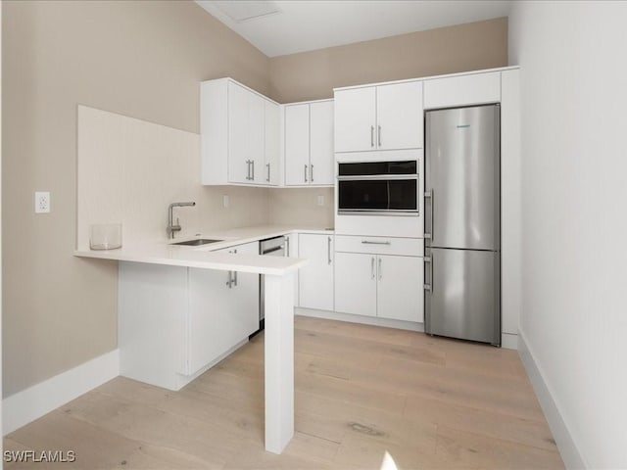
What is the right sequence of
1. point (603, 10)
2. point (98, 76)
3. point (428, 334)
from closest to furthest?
point (603, 10) < point (98, 76) < point (428, 334)

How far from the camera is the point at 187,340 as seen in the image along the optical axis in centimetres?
217

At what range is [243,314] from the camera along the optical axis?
8.96 feet

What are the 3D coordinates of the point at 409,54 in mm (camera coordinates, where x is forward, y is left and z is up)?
(3709, -998, 1888)

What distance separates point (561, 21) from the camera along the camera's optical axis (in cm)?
171

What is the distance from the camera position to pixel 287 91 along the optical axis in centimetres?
428

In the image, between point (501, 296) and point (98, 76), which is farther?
point (501, 296)

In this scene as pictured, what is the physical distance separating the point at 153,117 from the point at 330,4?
6.10 ft

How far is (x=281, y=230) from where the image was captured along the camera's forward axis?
3496mm

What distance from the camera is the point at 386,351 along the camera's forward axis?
2.82m

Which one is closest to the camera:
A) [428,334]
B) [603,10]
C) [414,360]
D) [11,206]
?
[603,10]

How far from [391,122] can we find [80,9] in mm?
2355

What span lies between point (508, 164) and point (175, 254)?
2.54 meters

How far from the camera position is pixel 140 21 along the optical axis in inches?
99.3

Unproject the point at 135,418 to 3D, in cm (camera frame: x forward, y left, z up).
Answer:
(193, 96, -100)

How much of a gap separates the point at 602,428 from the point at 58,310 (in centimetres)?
262

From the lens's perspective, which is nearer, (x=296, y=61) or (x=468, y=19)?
(x=468, y=19)

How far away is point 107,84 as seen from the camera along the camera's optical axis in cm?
229

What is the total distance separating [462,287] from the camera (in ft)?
9.79

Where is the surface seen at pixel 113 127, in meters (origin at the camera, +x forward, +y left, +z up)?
(2.32, 1.31, 0.70)

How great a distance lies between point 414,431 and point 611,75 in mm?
1739

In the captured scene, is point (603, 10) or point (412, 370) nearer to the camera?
point (603, 10)

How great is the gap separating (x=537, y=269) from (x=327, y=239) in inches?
70.5
